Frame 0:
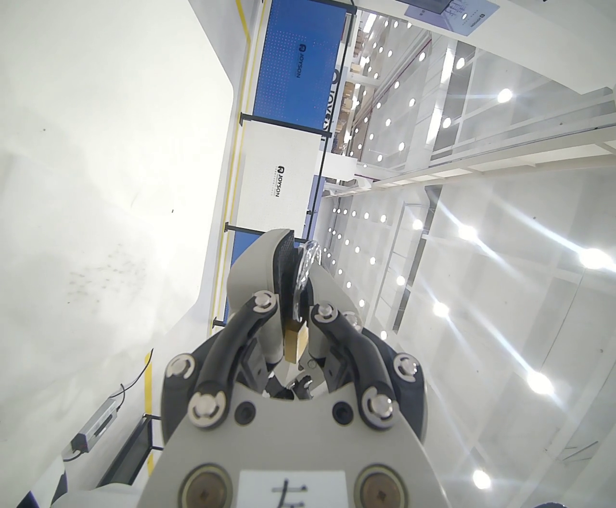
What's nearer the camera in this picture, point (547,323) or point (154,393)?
Point (154,393)
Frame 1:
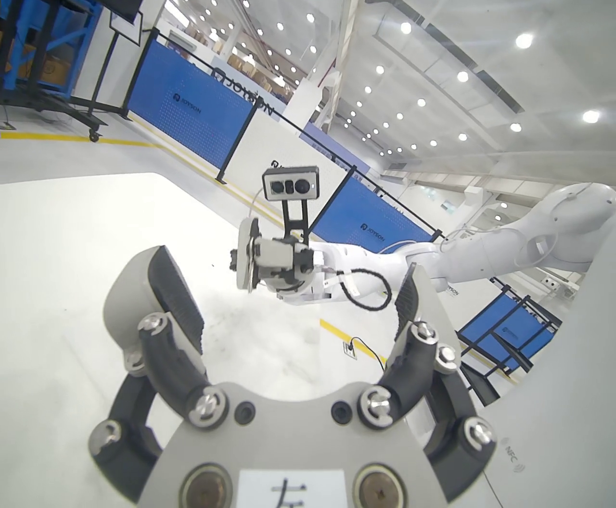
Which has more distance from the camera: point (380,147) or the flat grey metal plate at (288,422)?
Point (380,147)
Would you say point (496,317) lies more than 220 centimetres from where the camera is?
Yep
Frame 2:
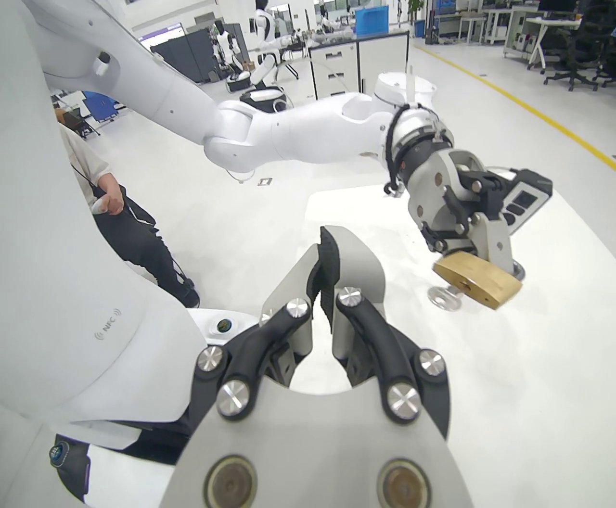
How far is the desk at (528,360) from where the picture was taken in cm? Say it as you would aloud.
Twenty-eight centimetres
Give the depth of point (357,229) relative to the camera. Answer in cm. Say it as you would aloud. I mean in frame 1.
Three hundred forty-two centimetres
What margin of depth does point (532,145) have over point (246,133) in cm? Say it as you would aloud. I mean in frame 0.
Two hundred two centimetres
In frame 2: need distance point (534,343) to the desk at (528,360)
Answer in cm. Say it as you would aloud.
Three centimetres
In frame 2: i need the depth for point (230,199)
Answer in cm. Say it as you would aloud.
Two hundred ten centimetres
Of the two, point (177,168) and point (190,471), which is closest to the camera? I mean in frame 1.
Point (190,471)
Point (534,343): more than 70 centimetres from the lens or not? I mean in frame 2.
Nope
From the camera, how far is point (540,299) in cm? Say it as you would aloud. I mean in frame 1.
Three hundred sixty-six centimetres
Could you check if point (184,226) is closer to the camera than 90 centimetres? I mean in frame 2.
Nope
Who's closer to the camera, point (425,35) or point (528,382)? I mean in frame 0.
Point (528,382)
